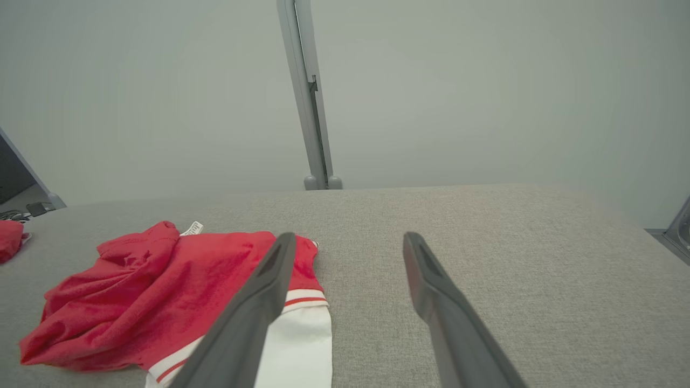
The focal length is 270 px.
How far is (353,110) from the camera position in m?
0.67

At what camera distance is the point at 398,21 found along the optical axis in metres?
0.55

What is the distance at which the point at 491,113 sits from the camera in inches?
24.73

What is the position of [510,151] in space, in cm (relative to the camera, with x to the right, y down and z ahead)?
(42.7, -16.5, 67.3)

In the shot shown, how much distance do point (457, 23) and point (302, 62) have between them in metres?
0.35

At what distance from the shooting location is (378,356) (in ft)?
0.68

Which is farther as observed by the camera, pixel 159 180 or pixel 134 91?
pixel 159 180

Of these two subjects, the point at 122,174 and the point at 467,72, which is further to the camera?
the point at 122,174

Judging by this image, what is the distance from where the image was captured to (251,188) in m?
0.85

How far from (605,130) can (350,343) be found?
79.5 centimetres

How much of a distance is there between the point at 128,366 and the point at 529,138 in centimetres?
83.8

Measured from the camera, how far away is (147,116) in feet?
2.45

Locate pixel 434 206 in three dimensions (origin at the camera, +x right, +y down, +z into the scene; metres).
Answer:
(0.131, -0.012, 0.382)

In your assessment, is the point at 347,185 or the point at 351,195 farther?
the point at 347,185

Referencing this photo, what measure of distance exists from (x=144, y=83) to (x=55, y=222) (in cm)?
42.7

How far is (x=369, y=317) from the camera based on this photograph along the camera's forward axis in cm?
23.7

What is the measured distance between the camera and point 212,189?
0.87 m
